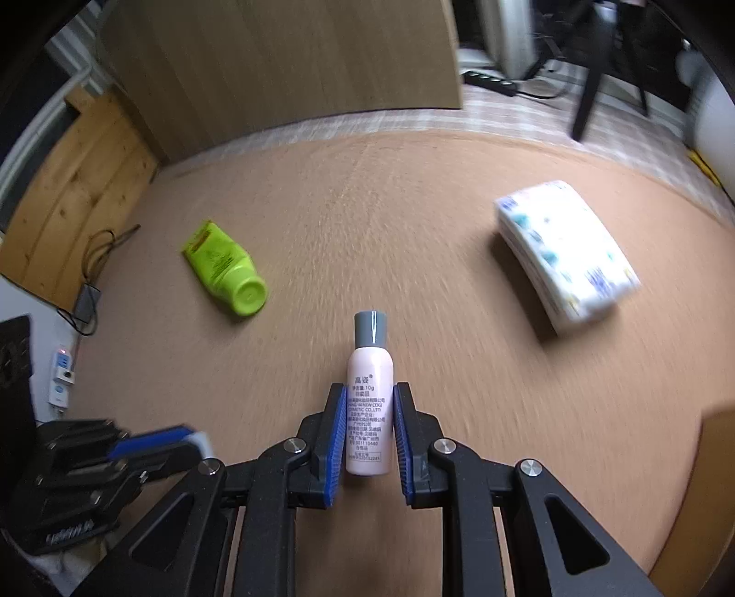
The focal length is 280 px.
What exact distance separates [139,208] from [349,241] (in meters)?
0.523

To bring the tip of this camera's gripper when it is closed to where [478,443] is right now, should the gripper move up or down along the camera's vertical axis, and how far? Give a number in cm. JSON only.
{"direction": "down", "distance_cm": 2.4}

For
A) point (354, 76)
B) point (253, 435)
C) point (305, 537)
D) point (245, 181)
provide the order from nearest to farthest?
point (305, 537), point (253, 435), point (354, 76), point (245, 181)

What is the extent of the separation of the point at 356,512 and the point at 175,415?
0.545 ft

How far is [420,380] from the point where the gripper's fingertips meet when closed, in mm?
28

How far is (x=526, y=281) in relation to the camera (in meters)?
0.139

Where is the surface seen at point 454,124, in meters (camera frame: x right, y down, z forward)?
(0.076, -0.174, 0.202)

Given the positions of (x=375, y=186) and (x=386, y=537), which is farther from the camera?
(x=375, y=186)

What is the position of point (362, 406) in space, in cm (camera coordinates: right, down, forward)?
(-0.3, 3.3, 10.5)

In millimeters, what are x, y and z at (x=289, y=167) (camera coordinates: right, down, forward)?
(-78, -148, 243)

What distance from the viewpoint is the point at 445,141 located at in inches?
7.63

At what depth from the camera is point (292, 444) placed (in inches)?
3.05

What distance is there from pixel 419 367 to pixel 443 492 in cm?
8.2

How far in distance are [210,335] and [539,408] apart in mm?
225

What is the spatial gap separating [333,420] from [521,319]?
107mm

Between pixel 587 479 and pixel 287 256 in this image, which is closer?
pixel 587 479

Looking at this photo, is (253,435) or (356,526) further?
(253,435)

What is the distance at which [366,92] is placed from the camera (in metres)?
0.226

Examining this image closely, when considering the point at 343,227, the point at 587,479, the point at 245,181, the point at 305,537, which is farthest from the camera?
the point at 245,181

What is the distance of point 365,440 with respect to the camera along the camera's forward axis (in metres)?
0.103

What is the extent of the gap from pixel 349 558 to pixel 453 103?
0.363 metres

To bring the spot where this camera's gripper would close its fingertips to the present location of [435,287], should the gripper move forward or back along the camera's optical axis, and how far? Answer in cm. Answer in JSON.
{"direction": "forward", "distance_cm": 2.5}

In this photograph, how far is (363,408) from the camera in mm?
104

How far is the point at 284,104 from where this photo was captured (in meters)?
0.264

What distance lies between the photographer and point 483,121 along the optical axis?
0.195 m

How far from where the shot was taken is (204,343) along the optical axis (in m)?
0.198

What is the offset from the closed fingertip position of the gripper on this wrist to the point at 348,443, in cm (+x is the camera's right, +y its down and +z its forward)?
(-0.9, 1.3, -2.3)
